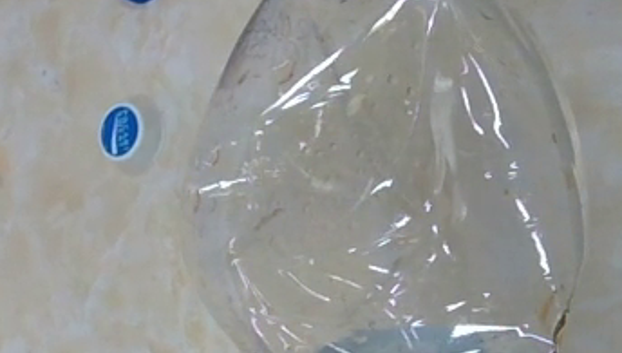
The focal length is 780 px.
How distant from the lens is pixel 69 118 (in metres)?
0.439

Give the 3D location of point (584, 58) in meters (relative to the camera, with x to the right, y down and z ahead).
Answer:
(0.103, -0.044, 0.292)

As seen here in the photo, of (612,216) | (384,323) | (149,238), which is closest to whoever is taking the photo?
(384,323)

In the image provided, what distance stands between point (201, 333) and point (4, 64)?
0.691 feet

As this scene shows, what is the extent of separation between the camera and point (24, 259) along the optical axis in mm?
443

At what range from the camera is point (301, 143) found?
0.300 feet

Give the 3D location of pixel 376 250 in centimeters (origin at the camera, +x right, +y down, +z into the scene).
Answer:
(0.8, 0.8, 8.7)

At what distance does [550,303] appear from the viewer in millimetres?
88

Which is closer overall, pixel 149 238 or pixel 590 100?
pixel 590 100

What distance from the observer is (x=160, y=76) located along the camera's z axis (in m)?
0.409

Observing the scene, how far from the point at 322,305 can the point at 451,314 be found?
0.014m

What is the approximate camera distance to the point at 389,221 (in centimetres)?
8.8

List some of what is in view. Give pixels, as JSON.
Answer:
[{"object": "clear plastic bottle", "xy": [391, 205]}]

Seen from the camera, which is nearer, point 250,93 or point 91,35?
point 250,93

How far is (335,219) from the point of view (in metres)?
0.089

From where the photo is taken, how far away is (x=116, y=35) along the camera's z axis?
1.413 ft

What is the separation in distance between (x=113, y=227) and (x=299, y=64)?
1.094 ft

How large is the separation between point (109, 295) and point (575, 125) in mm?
244
